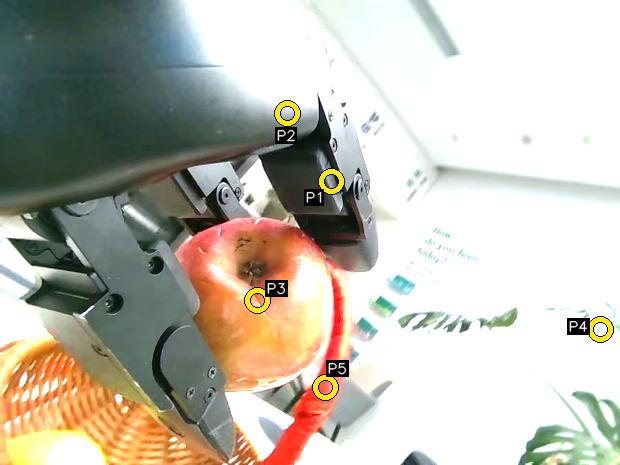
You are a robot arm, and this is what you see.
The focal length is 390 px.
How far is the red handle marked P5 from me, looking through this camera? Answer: Depth: 5.6 in.
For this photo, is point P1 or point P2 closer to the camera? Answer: Looks like point P2.
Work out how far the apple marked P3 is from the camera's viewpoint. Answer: It's 4.7 in away.
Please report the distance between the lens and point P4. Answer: 73.5 in from the camera.
